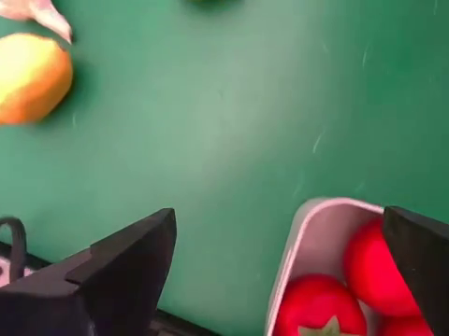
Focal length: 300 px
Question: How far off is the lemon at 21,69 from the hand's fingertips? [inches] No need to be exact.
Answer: 9 inches

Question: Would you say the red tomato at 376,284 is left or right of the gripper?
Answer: right

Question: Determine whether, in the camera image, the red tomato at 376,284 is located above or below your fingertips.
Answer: below

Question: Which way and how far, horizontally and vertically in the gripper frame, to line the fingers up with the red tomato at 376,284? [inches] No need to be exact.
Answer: 3 inches to the right and 3 inches down

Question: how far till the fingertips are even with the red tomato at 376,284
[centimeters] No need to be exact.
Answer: 7 centimeters

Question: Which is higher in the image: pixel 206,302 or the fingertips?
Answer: the fingertips

